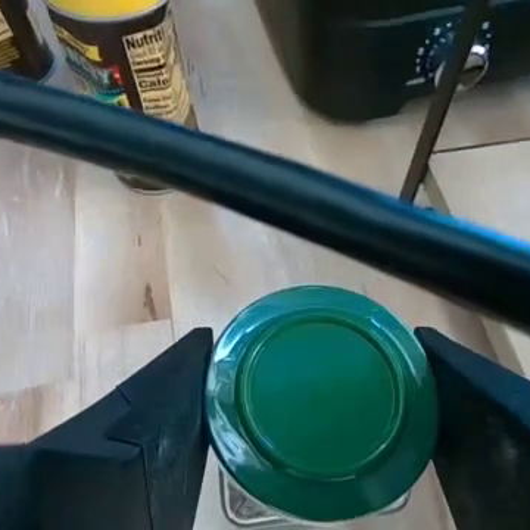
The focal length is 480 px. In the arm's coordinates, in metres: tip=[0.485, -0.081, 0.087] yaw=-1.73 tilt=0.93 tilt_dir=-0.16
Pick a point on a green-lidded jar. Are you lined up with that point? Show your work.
Green-lidded jar: at (321, 398)
Where the gripper would land if lowered straight down: (316, 348)
Gap right in the image: about -0.002 m
Gap up in the image: about -0.019 m
Image right, in the arm's axes = (cos(yaw), sin(yaw)) = (cos(-1.73), sin(-1.73)) = (-0.159, -0.987)
Image up, in the arm's axes = (-sin(yaw), cos(yaw)) = (0.987, -0.159)
Move = gap right * image right + gap up * image up = -0.002 * (-0.159, -0.987) + (-0.019) * (0.987, -0.159) = (-0.018, 0.005) m
Target = tip + move = (0.485, -0.081) + (-0.018, 0.005) = (0.467, -0.076) m
Distance to move = sqrt((-0.018)^2 + 0.005^2) = 0.019 m
Lined up (within 0.02 m)? 0.019 < 0.02, so yes
